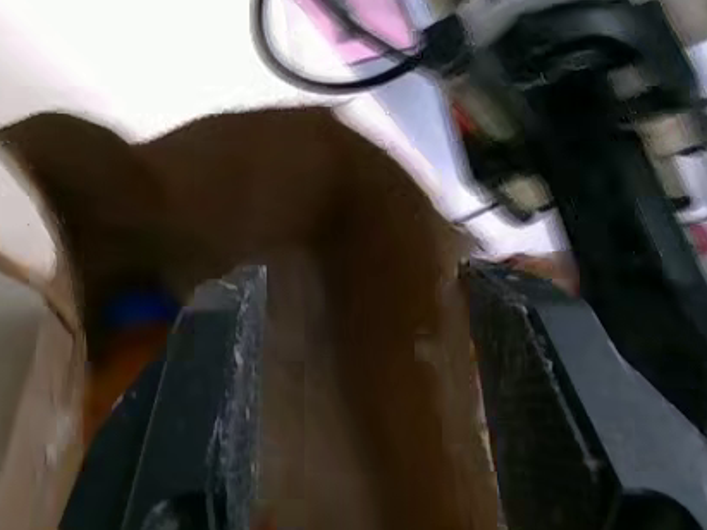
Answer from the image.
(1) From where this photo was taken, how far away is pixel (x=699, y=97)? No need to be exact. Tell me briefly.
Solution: The camera is 17 cm from pixel (x=699, y=97).
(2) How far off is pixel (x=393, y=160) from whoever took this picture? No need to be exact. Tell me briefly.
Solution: Its depth is about 26 cm.
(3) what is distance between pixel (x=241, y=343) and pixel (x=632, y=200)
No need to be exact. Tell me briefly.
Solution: Roughly 11 cm.
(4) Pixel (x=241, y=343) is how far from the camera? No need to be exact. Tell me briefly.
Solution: Around 8 cm.
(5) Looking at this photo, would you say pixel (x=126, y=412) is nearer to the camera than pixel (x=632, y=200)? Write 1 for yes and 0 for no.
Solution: 1
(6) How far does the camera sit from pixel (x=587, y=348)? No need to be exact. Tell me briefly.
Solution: Approximately 7 cm.
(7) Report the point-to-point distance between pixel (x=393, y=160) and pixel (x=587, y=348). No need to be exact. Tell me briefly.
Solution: Around 19 cm, point to point.
